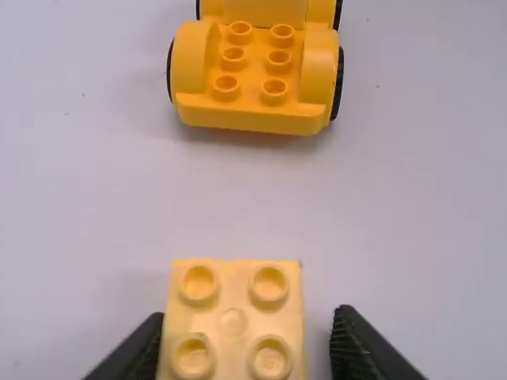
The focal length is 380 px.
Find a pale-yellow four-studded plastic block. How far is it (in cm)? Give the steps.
Pixel: (233, 374)
Edge pixels: (161, 340), (304, 340)
Size in the image = 304 - 161 = 143 px
True size: about 3.2 cm
Depth = focal length * true size / size in the image = 380 * 3.2 / 143 = 8.5 cm
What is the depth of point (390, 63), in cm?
16.8
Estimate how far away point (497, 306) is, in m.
0.11
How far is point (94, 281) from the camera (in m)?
0.11
